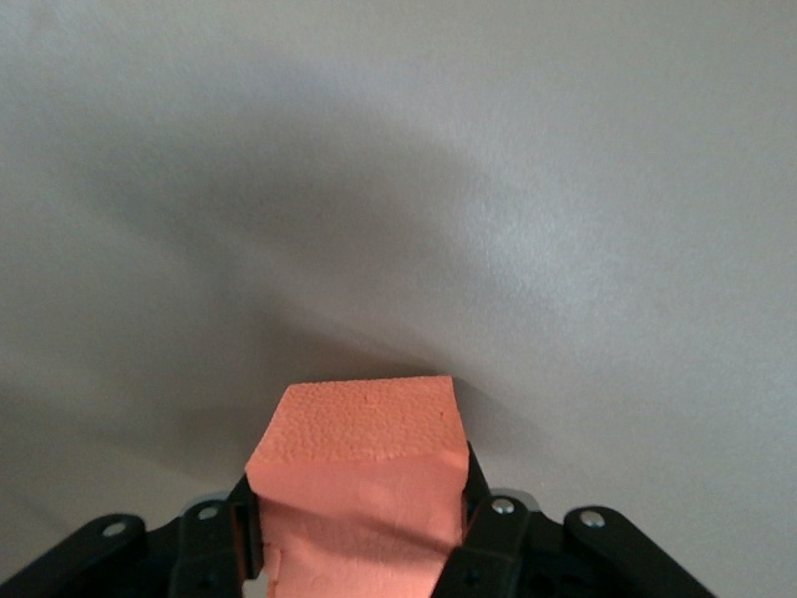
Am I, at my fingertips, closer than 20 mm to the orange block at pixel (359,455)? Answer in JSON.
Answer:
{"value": false}
